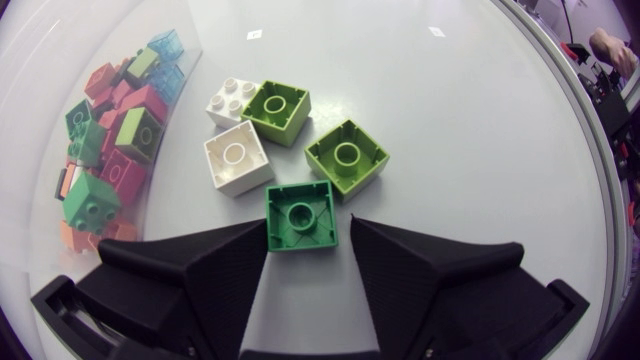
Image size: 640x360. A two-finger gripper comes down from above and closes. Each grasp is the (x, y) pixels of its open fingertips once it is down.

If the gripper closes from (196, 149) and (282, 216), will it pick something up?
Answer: Yes

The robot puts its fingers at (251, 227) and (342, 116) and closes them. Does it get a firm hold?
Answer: No

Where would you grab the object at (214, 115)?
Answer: [[202, 168], [314, 94]]

